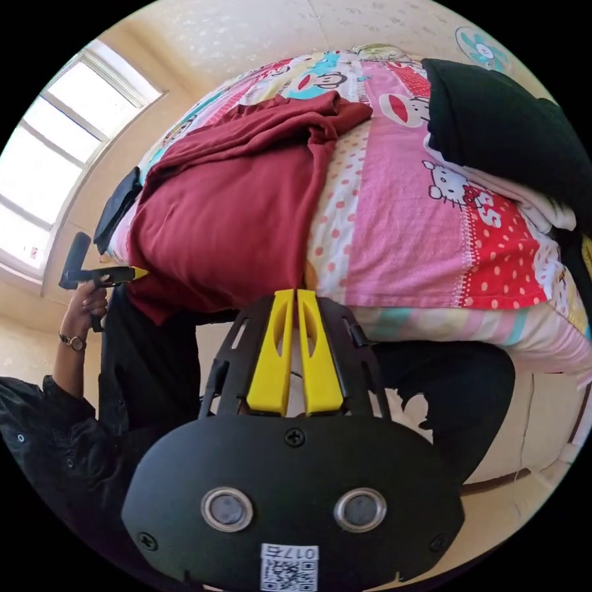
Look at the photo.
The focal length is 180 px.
Query: How far back from the lens is the surface at (x=159, y=190)? Round it. Answer in a sentence.
Result: The camera is 13 inches from the surface at (x=159, y=190).
Query: How far back from the lens is the surface at (x=427, y=227)? Round it. Answer in a sentence.
Result: The camera is 6 inches from the surface at (x=427, y=227).
Query: How far back from the lens is the surface at (x=378, y=174)? Round it. Answer in a sentence.
Result: The camera is 7 inches from the surface at (x=378, y=174).
